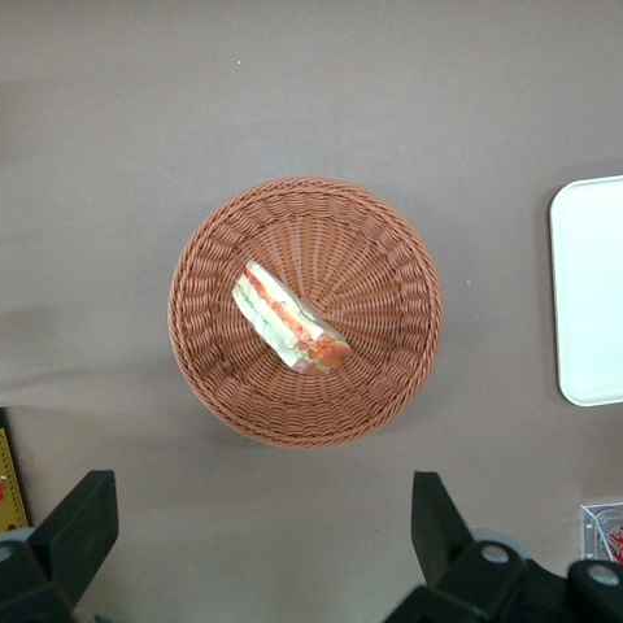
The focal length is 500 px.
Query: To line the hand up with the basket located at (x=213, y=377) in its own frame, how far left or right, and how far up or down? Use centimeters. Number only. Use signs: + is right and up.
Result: -9.0, -8.1
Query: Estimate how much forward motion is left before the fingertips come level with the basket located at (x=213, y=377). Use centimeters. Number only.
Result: 39.9
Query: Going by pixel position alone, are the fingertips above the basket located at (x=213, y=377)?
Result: no
